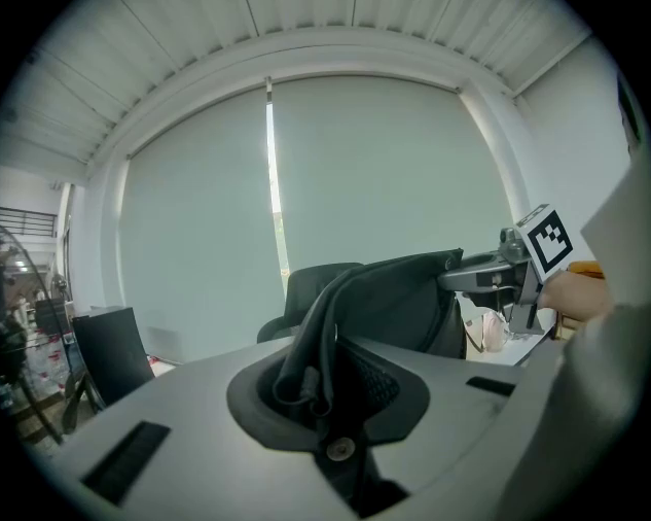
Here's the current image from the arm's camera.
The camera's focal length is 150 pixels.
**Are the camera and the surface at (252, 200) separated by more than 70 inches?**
no

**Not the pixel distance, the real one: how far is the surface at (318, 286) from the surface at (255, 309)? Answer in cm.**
Around 54.3 centimeters, point to point.

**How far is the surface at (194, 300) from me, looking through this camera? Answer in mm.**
That's 861 millimeters.

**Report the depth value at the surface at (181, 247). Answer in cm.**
Roughly 84.7 centimeters from the viewpoint.

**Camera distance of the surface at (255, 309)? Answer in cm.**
85.9 centimeters, roughly.

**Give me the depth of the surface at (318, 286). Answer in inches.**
I'd say 21.3 inches.

